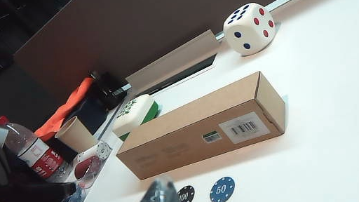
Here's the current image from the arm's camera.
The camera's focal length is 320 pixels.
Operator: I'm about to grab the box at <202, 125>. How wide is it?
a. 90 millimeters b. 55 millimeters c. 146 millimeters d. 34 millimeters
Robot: a
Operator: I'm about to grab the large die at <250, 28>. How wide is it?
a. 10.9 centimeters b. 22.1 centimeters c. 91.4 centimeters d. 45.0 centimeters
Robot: a
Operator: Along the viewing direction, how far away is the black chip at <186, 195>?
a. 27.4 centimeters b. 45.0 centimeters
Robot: b
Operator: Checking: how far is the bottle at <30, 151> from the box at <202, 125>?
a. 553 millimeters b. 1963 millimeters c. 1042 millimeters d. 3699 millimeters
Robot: a
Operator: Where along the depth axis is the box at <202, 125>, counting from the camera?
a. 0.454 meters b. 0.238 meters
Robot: a
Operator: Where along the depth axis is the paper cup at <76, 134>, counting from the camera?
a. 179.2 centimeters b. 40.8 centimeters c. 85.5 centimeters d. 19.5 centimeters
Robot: c
